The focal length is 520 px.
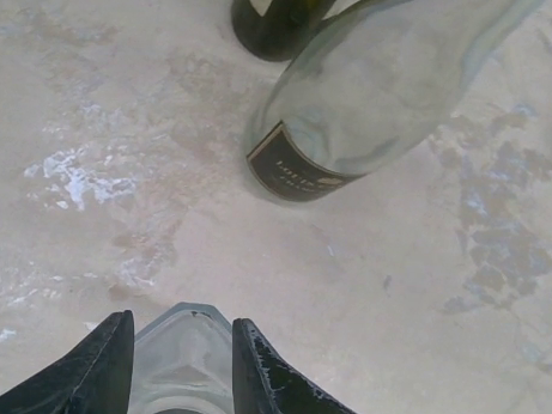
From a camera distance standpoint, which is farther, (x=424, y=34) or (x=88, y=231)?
(x=88, y=231)

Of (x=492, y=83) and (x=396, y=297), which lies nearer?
(x=396, y=297)

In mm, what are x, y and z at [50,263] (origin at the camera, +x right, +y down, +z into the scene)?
(-159, 40, 346)

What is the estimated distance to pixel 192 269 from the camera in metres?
0.38

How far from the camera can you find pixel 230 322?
379 millimetres

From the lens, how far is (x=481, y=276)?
45.0 cm

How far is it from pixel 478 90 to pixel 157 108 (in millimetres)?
282

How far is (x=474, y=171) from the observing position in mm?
467

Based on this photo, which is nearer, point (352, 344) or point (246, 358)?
point (246, 358)

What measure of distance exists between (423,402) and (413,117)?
256 mm

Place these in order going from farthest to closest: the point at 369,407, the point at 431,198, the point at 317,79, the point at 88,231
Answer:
the point at 431,198 → the point at 369,407 → the point at 88,231 → the point at 317,79

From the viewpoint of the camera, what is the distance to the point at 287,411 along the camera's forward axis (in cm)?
8.0

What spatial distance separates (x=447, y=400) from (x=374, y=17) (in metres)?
0.32

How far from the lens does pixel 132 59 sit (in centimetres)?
39.2

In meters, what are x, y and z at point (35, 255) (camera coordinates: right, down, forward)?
(-0.170, 0.034, 0.344)

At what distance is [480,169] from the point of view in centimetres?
46.9

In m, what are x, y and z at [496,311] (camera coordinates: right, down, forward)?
(0.181, 0.088, 0.449)

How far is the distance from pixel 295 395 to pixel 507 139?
45.0cm

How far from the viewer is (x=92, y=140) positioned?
37.1 centimetres

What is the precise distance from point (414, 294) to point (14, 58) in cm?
35.8

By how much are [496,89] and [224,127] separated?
25.1cm

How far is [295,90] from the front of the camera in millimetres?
287

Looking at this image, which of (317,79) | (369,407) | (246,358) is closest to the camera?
(246,358)
